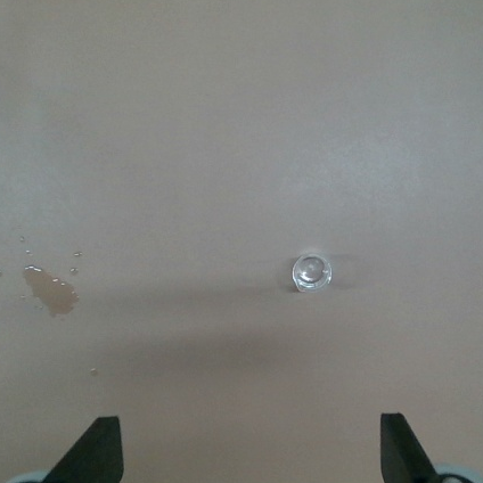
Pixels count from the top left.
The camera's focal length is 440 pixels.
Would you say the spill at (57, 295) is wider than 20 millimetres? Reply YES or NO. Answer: YES
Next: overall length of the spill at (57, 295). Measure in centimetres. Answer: 8.9 centimetres
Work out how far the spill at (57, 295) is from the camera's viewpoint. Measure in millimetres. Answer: 651 millimetres
